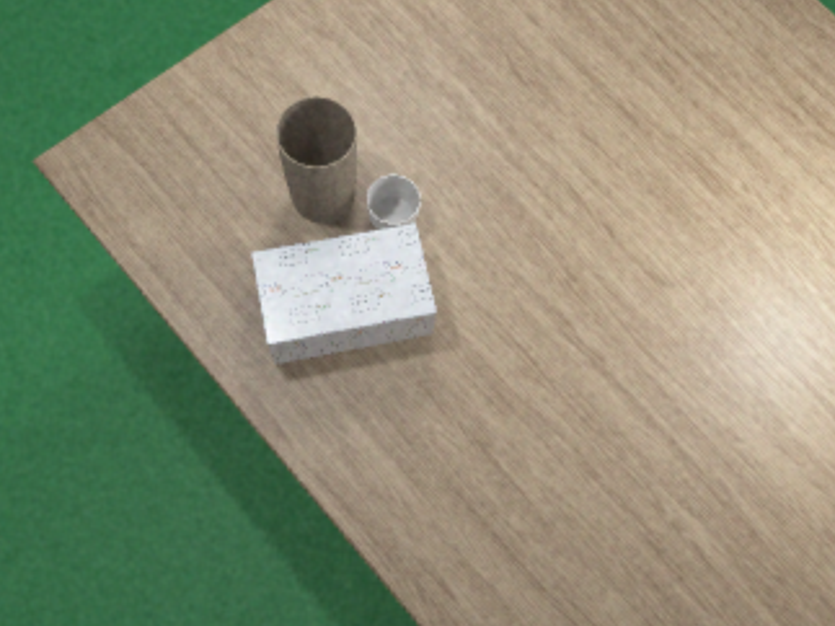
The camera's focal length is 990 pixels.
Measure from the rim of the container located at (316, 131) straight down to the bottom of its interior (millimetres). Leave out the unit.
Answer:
146
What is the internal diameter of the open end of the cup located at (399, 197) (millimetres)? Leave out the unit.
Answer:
58
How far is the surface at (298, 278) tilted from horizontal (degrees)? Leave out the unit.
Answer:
0
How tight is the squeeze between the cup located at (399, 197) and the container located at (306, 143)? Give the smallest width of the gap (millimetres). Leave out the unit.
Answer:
17
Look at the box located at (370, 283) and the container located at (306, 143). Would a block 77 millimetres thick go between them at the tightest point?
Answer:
No.
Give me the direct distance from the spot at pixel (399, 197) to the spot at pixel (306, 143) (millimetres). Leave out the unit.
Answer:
125
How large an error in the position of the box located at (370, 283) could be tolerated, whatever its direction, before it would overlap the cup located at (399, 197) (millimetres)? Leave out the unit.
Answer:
14
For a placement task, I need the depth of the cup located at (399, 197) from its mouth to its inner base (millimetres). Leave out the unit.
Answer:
46
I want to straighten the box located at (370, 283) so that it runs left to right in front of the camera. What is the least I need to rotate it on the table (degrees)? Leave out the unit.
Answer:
12
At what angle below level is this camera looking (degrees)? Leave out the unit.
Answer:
71
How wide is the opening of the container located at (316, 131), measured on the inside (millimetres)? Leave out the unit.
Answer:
80
